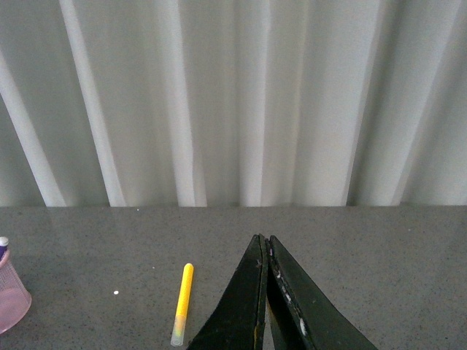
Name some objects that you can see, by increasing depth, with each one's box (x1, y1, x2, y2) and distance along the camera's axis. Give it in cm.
yellow marker: [171, 263, 194, 346]; 39.8 cm
pink mesh pen holder: [0, 249, 31, 334]; 40.4 cm

